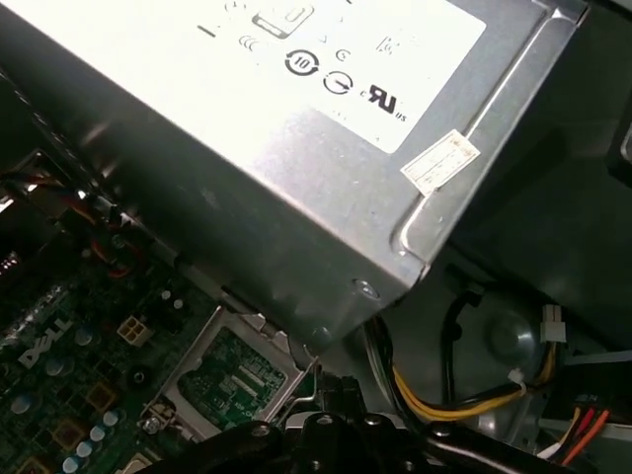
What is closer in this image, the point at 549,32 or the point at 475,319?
the point at 549,32

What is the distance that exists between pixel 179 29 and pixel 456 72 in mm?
56

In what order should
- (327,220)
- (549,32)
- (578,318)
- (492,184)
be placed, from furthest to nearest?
1. (578,318)
2. (492,184)
3. (549,32)
4. (327,220)

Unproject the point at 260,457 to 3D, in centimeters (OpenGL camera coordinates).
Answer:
(-1.4, -5.4, -9.6)

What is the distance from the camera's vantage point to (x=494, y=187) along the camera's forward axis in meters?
0.173

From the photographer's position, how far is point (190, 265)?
0.210m

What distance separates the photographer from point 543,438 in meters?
0.196

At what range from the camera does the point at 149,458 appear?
6.63 inches

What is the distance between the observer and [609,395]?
16.1 centimetres

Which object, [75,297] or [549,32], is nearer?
[549,32]

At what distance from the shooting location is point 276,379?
188mm

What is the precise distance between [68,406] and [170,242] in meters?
0.087

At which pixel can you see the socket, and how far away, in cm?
(233, 373), 18.7 cm

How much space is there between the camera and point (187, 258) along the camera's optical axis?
20.8cm

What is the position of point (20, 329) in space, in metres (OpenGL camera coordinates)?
(-0.141, -0.042, -0.184)

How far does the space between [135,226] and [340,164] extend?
181 millimetres

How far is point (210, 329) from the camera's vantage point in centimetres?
19.3

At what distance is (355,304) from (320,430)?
39mm
